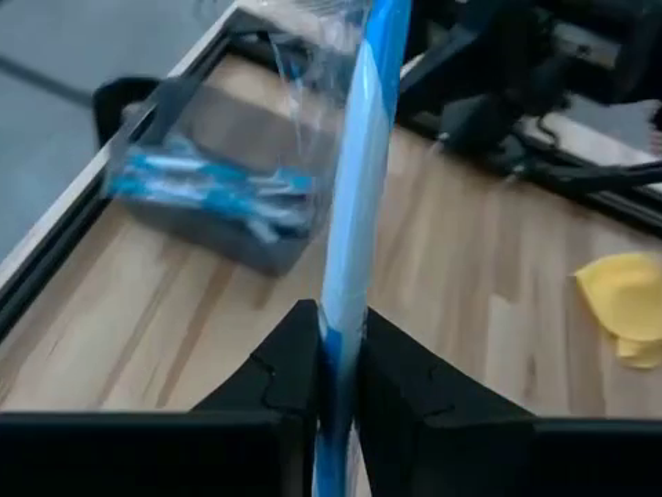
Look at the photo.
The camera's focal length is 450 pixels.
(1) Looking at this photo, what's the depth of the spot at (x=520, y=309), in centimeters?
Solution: approx. 51.0 centimeters
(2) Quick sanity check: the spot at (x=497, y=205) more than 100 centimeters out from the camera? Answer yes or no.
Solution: no
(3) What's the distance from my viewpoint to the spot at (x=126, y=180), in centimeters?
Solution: approx. 35.9 centimeters
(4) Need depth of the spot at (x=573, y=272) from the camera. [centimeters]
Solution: approx. 56.6 centimeters
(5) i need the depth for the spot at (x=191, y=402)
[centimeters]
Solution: approx. 35.5 centimeters
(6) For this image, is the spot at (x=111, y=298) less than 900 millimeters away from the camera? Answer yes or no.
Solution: yes
